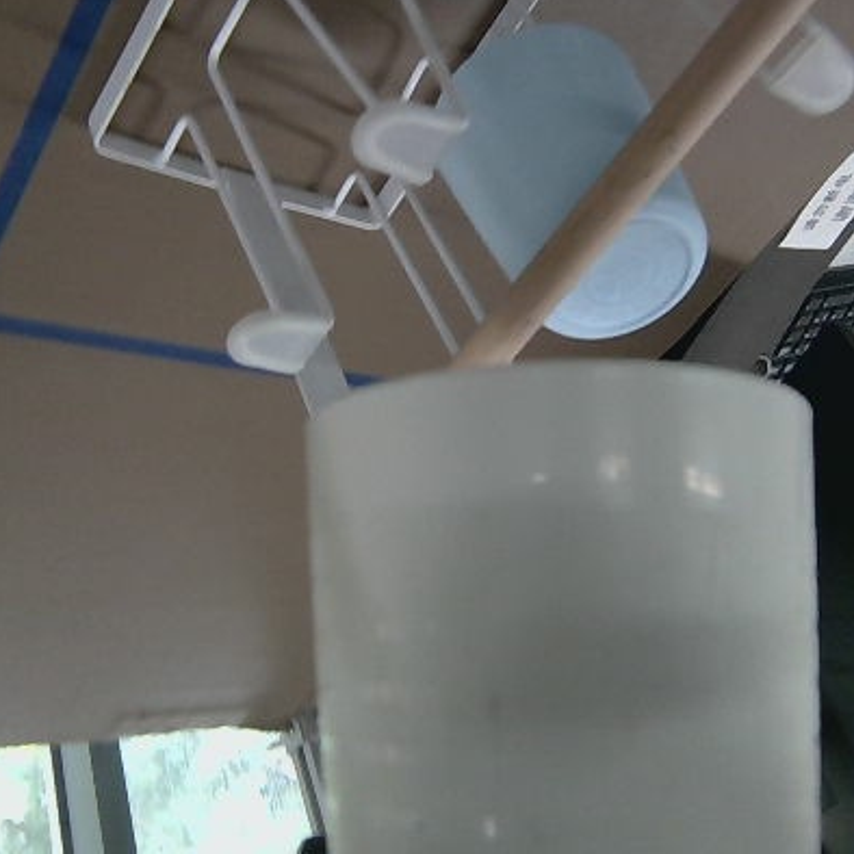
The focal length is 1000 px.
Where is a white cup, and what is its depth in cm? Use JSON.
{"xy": [564, 551], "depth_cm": 10.7}
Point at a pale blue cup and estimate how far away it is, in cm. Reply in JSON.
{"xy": [553, 96], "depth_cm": 29.5}
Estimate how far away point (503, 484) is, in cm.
10.9
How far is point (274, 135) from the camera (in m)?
0.407
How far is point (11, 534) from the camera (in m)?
0.525
